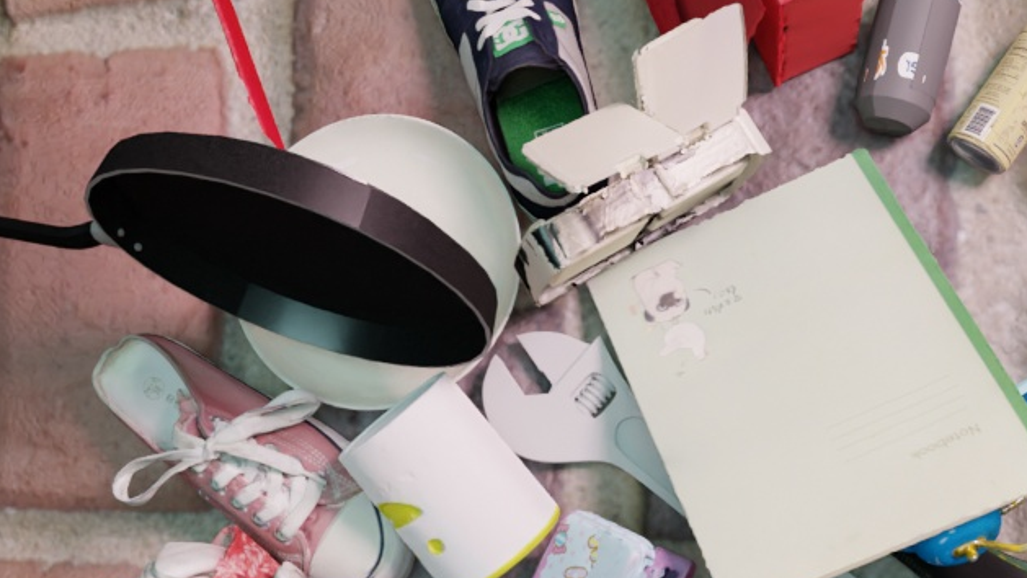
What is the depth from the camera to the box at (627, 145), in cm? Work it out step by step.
Edges: (738, 4), (536, 303)
Actual size across the line of sight ~ 19.3 cm
Size in the image = sqrt((738 - 536)**2 + (303 - 4)**2) = 361 px
Focal length ~ 1500 px
Distance = focal length * actual size / size in the image = 1500 * 19.3 / 361 = 80.2 cm
